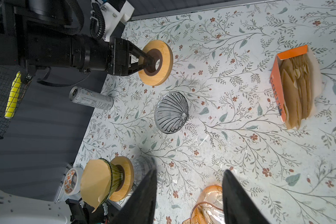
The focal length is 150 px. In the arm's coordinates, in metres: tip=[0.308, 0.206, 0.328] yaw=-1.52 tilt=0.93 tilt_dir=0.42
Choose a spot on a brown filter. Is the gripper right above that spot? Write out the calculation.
Brown filter: at (95, 183)
Spot straight below the gripper: (243, 161)
Offset right in the picture: about -0.306 m
Offset up in the picture: about -0.042 m
Picture right, in the arm's axes = (cos(yaw), sin(yaw)) = (cos(-1.52), sin(-1.52)) = (0.051, -0.999)
Picture up, in the arm's axes = (-sin(yaw), cos(yaw)) = (0.999, 0.051)
Move = offset right * picture right + offset up * picture up = -0.306 * (0.051, -0.999) + (-0.042) * (0.999, 0.051) = (-0.058, 0.304) m
Goal = tip + move = (0.308, 0.206) + (-0.058, 0.304) = (0.250, 0.510) m
Distance to move = sqrt((-0.058)^2 + 0.304^2) = 0.309 m
Lined up (within 0.02 m)? 0.309 >= 0.02, so no
